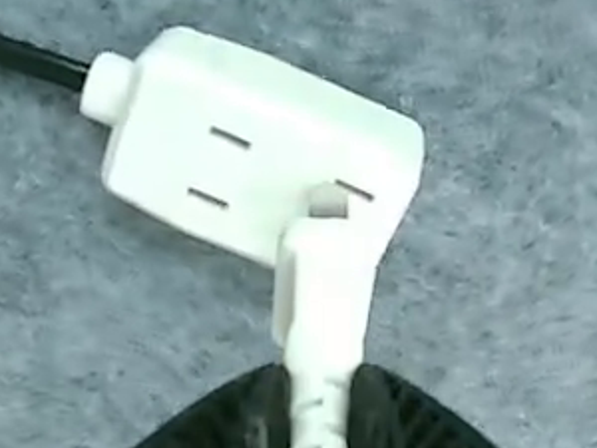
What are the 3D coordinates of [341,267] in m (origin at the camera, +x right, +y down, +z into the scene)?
(0.006, 0.007, 0.137)

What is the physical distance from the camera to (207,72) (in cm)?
15.3

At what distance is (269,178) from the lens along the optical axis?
0.156 m

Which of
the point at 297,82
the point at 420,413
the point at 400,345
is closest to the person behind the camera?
the point at 420,413

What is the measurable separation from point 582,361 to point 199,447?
106mm

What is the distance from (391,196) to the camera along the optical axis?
14.8 cm

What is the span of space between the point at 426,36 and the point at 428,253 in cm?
4.4

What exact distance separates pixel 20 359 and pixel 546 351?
11.4 centimetres

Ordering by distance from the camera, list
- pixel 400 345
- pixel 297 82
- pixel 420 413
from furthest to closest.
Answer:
1. pixel 400 345
2. pixel 297 82
3. pixel 420 413

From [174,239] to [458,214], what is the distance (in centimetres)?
5.8

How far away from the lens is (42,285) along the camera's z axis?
0.646ft

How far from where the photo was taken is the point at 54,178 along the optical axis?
0.187m

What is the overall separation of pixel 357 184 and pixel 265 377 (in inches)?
1.54

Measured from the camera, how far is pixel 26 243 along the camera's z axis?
19.3 centimetres

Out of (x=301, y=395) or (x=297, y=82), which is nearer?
(x=301, y=395)

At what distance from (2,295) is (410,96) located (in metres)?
0.096

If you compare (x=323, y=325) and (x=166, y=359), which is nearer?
(x=323, y=325)

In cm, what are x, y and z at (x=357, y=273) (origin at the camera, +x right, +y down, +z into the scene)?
(0.9, 0.8, 13.8)

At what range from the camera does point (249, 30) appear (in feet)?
0.562

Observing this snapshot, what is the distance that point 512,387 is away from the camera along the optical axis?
192 millimetres

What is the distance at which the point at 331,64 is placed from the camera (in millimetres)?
171

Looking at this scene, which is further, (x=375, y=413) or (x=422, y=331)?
(x=422, y=331)

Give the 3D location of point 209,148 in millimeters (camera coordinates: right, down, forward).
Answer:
(-15, -13, 157)
